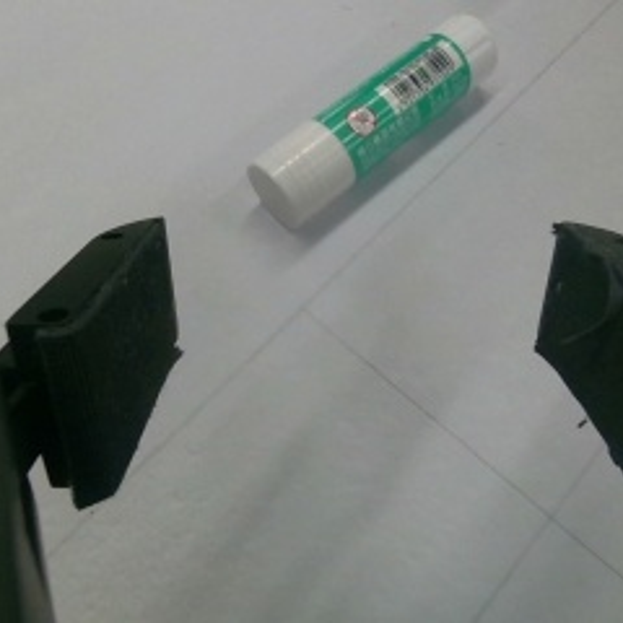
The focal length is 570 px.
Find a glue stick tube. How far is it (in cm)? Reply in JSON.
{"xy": [330, 149], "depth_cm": 17.7}
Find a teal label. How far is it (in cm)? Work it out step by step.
Position in the image: (385, 110)
Edges: (380, 74), (421, 128)
Size in pixels = sqrt((421 - 380)^2 + (128 - 74)^2) = 68 px
Actual size ≈ 2.2 cm
Distance = focal length * actual size / size in pixels = 570 * 2.2 / 68 = 18.4 cm
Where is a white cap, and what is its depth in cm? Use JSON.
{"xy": [299, 175], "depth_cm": 17.5}
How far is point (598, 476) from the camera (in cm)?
15.2
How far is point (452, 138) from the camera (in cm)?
20.2
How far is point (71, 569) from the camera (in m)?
0.150
